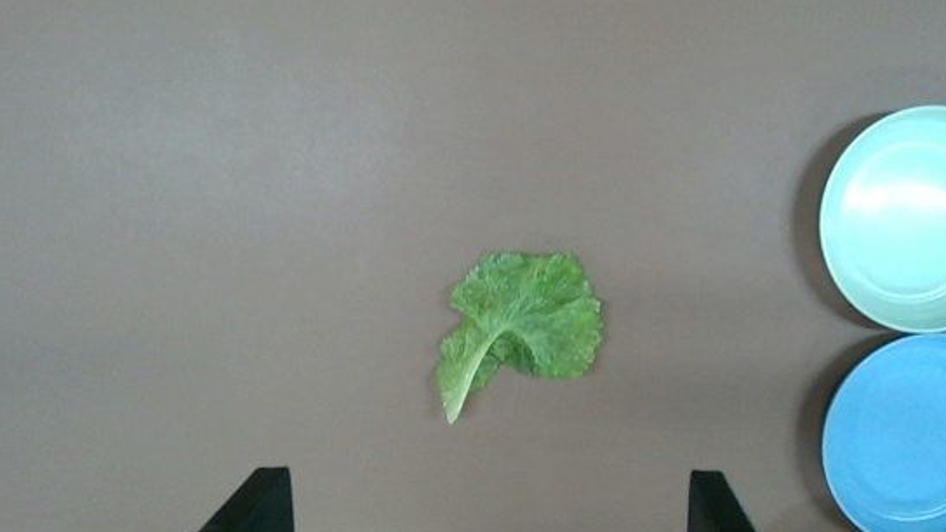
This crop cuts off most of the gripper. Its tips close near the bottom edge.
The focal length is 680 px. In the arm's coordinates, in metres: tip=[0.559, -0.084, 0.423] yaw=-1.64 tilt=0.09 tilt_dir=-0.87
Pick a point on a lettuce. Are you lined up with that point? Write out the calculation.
Lettuce: at (519, 325)
Spot straight below the gripper: (491, 314)
Offset right in the image ≈ 0.023 m
Offset up in the image ≈ -0.010 m
Image right, in the arm's axes = (cos(yaw), sin(yaw)) = (cos(-1.64), sin(-1.64)) = (-0.069, -0.998)
Image up, in the arm's axes = (-sin(yaw), cos(yaw)) = (0.998, -0.069)
Move = offset right · image right + offset up · image up = 0.023 · (-0.069, -0.998) + (-0.010) · (0.998, -0.069) = (-0.012, -0.022) m
Target = tip + move = (0.559, -0.084) + (-0.012, -0.022) = (0.547, -0.106) m
Length of the move = √((-0.012)² + (-0.022)²) = 0.025 m
Lined up (within 0.02 m)? 0.025 ≥ 0.02, so no
